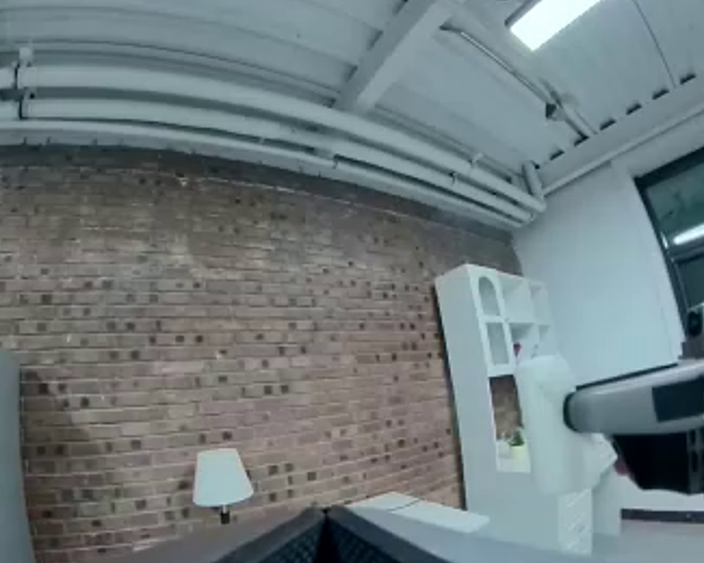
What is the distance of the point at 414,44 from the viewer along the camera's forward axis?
1.356m

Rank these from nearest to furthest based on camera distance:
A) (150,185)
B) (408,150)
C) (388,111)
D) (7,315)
(7,315) < (150,185) < (408,150) < (388,111)

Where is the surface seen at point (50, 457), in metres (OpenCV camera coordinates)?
(-1.080, 0.601, 0.770)

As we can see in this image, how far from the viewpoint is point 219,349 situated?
126.3cm

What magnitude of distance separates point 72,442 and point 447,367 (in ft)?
6.289

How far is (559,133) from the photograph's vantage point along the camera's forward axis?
2.213 metres

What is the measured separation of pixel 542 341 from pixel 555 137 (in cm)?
150.5

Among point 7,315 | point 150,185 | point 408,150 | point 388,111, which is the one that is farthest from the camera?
point 388,111

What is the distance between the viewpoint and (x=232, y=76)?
1551 mm

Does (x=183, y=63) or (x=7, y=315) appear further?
(x=183, y=63)

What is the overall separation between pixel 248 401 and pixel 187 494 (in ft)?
1.481

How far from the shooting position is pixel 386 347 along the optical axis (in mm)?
1711

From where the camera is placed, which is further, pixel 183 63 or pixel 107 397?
pixel 183 63

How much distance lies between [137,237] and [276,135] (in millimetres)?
801

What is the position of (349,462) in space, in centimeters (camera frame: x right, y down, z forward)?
(0.5, 83.7, 137.1)

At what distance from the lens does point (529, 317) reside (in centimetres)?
203.3

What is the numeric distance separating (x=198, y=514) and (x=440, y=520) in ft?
3.082

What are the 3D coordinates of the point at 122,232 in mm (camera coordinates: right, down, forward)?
(-975, -243, 1218)

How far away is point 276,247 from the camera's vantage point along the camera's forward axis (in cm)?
157.8

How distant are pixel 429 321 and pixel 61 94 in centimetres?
223.2

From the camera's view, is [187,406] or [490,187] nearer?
[187,406]

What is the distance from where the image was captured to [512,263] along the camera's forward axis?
8.878 ft

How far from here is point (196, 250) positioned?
1.364m
